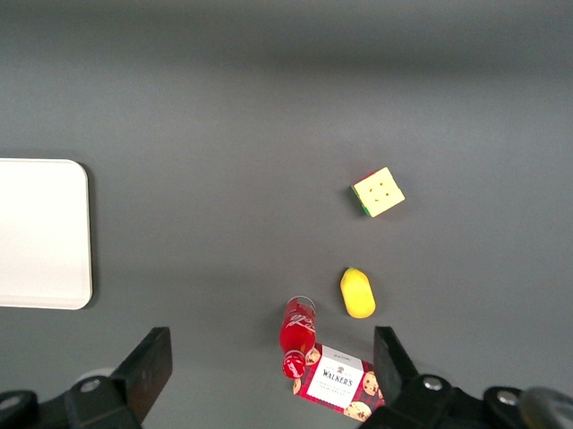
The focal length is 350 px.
In the wrist view, how should the gripper be shifted to sit in line with the bottle?
Answer:
Right: 0.017 m, then down: 0.148 m.
How far away along the pointing direction is the bottle from the gripper fingertips?
Answer:
0.287 m.
